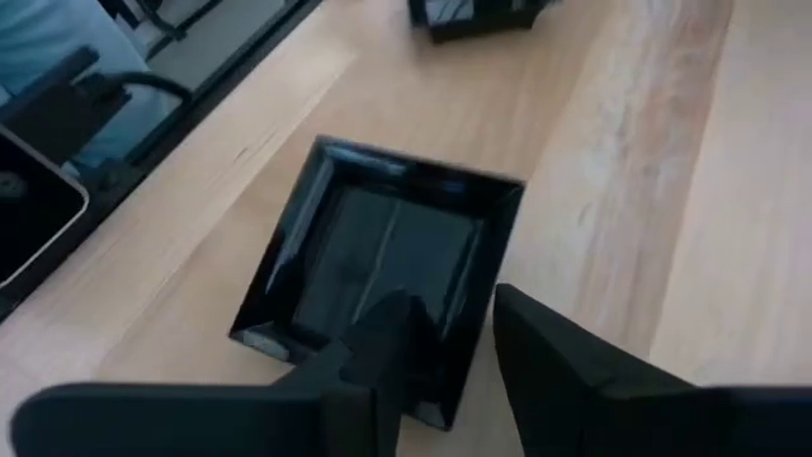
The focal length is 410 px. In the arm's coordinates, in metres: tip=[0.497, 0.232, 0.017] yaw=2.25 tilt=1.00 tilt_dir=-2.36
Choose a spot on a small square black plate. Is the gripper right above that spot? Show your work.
Small square black plate: at (379, 274)
Where the gripper would land: (447, 300)
Error right in the image ≈ -0.017 m
Error up in the image ≈ 0.006 m
Image right, in the arm's axes = (cos(yaw), sin(yaw)) = (cos(2.25), sin(2.25)) = (-0.628, 0.778)
Image up, in the arm's axes = (-sin(yaw), cos(yaw)) = (-0.778, -0.628)
Move = error right × image right + error up × image up = -0.017 × (-0.628, 0.778) + 0.006 × (-0.778, -0.628) = (0.006, -0.017) m
Target = tip + move = (0.497, 0.232) + (0.006, -0.017) = (0.503, 0.215) m
Distance to move = √(0.006² + (-0.017)²) = 0.018 m
Lined up (within 0.02 m)? 0.018 < 0.02, so yes
